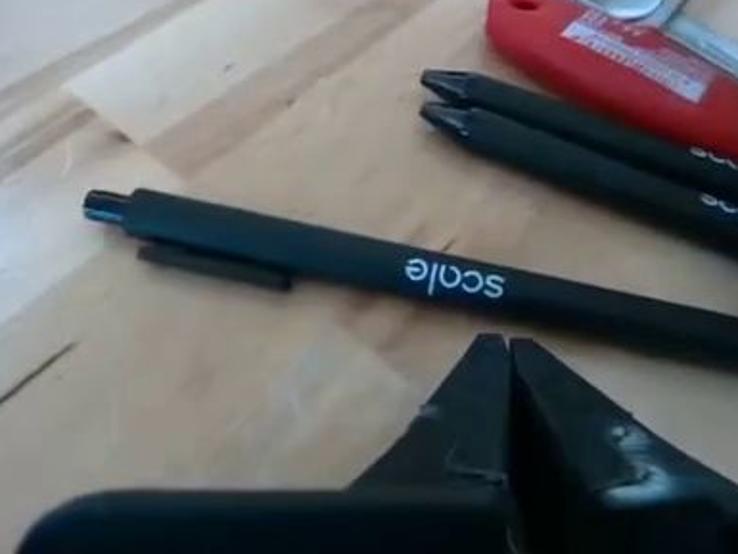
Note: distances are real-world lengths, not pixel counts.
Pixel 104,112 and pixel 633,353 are 5.1 in apart.
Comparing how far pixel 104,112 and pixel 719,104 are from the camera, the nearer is pixel 719,104.
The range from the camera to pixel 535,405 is 3.0 in.
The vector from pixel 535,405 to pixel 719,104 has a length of 3.7 in.
